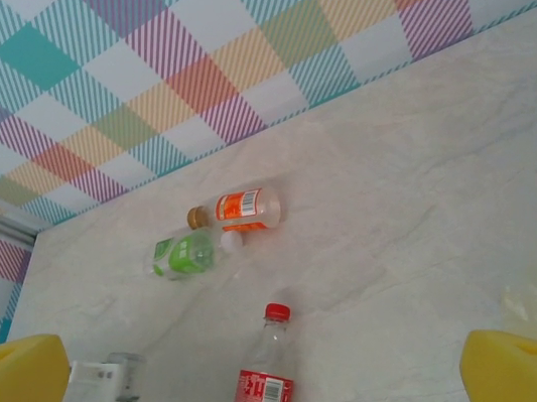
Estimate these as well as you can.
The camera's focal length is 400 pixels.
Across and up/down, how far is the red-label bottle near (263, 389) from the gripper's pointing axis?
right 5 mm, then down 289 mm
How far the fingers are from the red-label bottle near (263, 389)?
364 mm
